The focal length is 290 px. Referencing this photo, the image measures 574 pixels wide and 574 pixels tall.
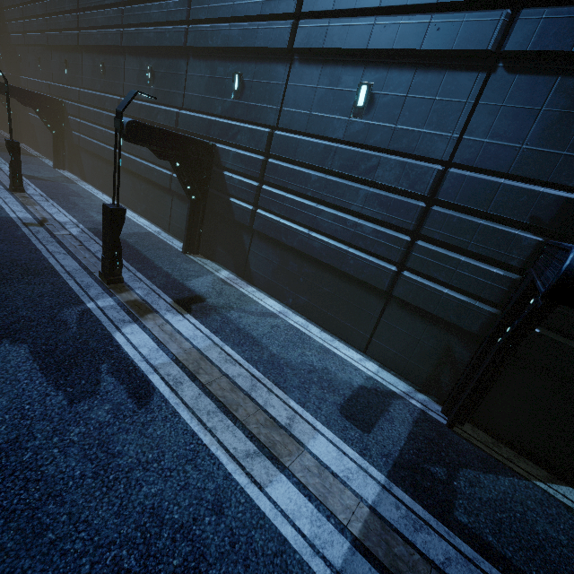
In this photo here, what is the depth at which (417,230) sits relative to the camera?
8070 millimetres

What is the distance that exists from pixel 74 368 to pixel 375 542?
6412mm

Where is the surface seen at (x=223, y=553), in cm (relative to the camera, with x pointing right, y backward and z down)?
(-86, -388, 361)

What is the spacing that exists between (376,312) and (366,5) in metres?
8.52

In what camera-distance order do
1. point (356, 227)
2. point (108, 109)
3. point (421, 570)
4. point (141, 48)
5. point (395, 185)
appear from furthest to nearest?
point (108, 109) → point (141, 48) → point (356, 227) → point (395, 185) → point (421, 570)

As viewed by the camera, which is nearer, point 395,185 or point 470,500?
point 470,500

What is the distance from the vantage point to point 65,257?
398 inches

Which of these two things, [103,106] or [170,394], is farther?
[103,106]

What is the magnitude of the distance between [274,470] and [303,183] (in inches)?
324

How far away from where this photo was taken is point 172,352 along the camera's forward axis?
7164mm

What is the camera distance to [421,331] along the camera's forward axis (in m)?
8.31

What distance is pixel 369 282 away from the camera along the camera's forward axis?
884cm

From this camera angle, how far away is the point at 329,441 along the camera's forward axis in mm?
6000

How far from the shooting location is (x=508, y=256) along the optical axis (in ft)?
21.9

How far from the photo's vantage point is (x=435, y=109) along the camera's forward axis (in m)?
7.31

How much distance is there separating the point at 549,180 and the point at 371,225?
3.96m

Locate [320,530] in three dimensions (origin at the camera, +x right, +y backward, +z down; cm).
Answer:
(52, -445, 377)

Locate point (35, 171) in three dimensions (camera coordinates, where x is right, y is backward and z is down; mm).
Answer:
(-17545, -20016, -8038)

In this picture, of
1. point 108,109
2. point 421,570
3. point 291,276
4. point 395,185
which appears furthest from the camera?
point 108,109

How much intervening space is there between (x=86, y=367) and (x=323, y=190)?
796cm

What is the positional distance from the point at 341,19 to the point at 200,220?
8660 millimetres

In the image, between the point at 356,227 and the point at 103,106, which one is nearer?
the point at 356,227

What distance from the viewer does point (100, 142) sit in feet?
61.9
